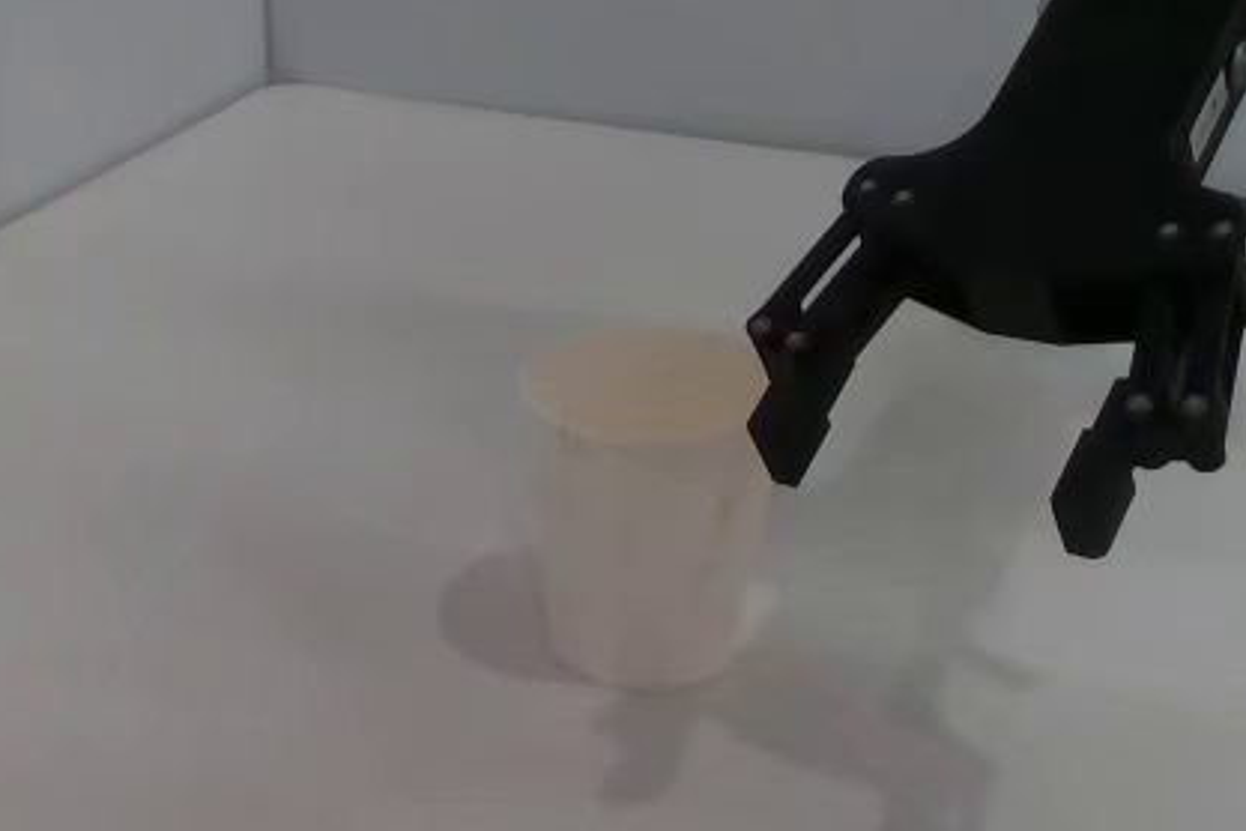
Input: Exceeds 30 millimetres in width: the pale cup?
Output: yes
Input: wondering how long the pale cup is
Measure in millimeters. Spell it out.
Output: ninety-eight millimetres
